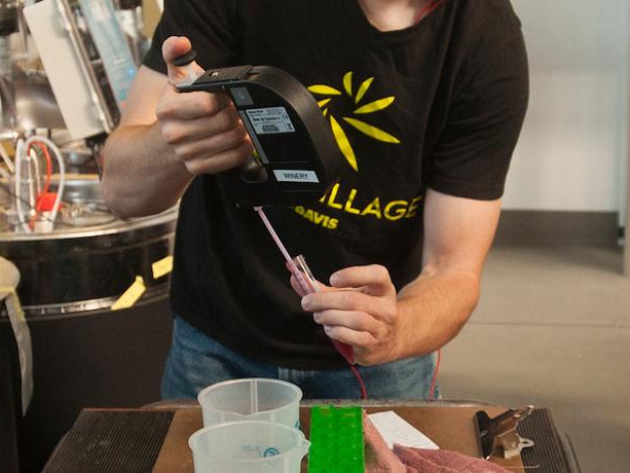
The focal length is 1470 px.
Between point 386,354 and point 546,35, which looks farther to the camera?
point 546,35

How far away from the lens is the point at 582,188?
213 inches

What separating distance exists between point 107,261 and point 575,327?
2.24 metres

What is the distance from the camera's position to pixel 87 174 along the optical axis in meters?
3.14

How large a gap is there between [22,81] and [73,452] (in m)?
1.47

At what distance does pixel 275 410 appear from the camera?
133cm

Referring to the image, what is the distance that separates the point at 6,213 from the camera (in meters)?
2.76

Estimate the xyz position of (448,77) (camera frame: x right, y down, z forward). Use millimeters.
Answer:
(147, -175, 1620)

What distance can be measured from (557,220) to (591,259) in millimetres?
276

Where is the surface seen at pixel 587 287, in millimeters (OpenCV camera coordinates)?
(903, 169, 4860)

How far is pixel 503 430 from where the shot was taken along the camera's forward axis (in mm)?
1384

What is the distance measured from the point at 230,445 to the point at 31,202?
1.55 m

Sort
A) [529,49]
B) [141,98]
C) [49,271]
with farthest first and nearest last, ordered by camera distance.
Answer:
1. [529,49]
2. [49,271]
3. [141,98]

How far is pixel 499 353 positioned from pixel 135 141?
9.04 feet

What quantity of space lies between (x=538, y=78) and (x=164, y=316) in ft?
9.72

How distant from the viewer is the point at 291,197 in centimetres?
135

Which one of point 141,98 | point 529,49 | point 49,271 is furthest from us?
point 529,49

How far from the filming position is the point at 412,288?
1.64 meters

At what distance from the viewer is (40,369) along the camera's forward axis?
8.16 ft

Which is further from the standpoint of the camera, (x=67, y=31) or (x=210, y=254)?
(x=67, y=31)

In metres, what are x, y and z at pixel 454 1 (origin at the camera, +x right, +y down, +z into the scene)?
(0.15, -0.26, 1.61)

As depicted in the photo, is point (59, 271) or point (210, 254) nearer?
point (210, 254)

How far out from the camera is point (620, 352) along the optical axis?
4.14m
